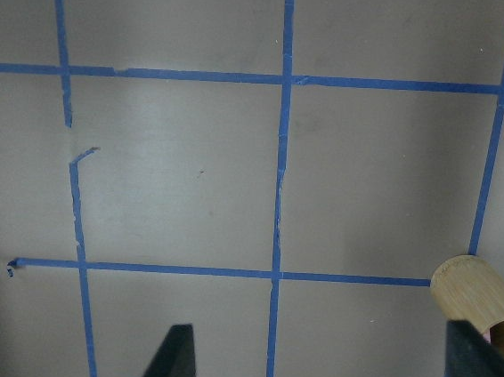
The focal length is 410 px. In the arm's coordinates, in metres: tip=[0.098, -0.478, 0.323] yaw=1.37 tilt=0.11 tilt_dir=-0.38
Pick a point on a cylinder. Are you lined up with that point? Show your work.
Cylinder: pixel (469, 292)
Going straight down, the gripper lands at: (302, 170)
Offset right in the picture ≈ 0.173 m
Offset up in the picture ≈ -0.123 m
Picture right, in the arm's axes = (cos(yaw), sin(yaw)) = (cos(1.37), sin(1.37)) = (0.199, 0.980)
Picture up, in the arm's axes = (-sin(yaw), cos(yaw)) = (-0.980, 0.199)
Move = offset right * picture right + offset up * picture up = 0.173 * (0.199, 0.980) + (-0.123) * (-0.980, 0.199) = (0.155, 0.145) m
Target = tip + move = (0.098, -0.478) + (0.155, 0.145) = (0.253, -0.333) m
Length of the move = sqrt(0.155^2 + 0.145^2) = 0.212 m
Lined up (within 0.02 m)? 0.212 >= 0.02, so no
